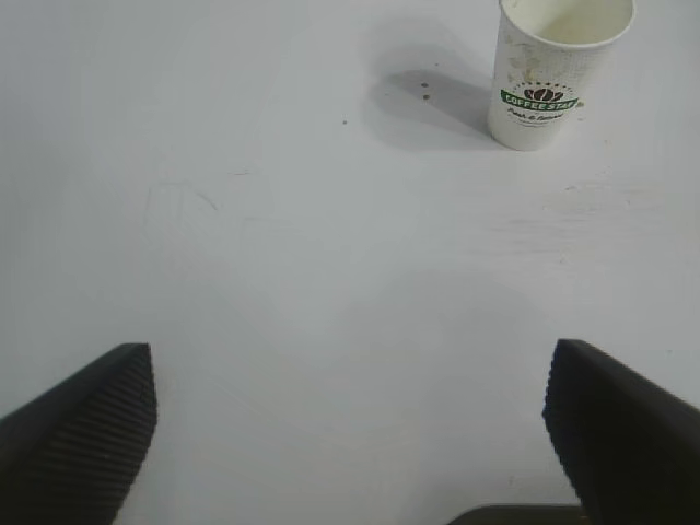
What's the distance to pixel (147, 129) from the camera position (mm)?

483 millimetres

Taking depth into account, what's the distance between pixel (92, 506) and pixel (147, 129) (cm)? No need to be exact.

43 centimetres

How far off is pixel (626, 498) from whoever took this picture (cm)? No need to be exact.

10 centimetres

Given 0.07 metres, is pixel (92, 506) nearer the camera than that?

no

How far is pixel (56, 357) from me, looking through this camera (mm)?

384 millimetres

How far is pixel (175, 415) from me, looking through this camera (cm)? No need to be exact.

36 centimetres

